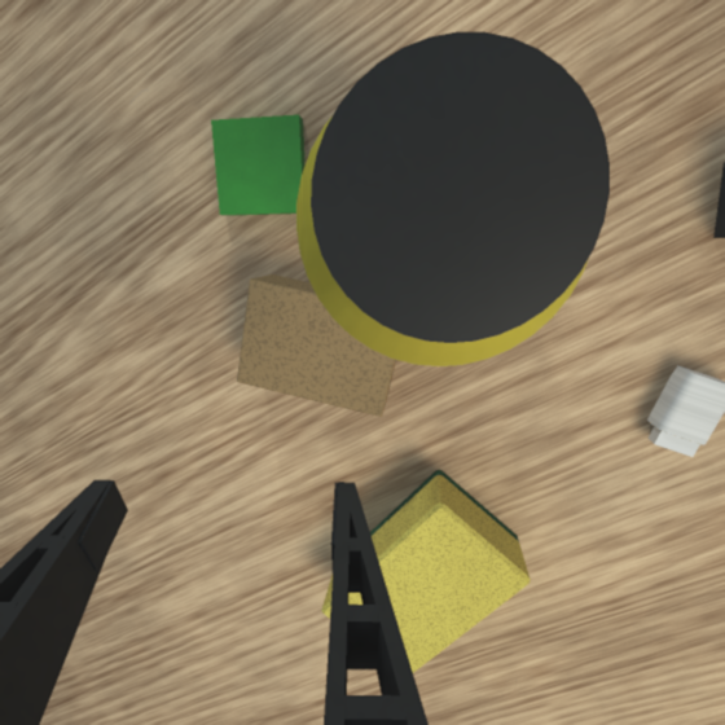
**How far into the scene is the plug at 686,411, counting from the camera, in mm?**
About 229 millimeters.

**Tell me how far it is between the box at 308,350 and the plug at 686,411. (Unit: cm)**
19.2 centimeters or so.

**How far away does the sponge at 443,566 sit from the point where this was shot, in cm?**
About 24.6 centimeters from the camera.

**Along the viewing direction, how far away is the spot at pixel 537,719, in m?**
0.311 meters, roughly.

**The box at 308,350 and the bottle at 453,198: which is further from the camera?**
Farther: the box

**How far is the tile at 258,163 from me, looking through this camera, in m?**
Depth: 0.237 meters.

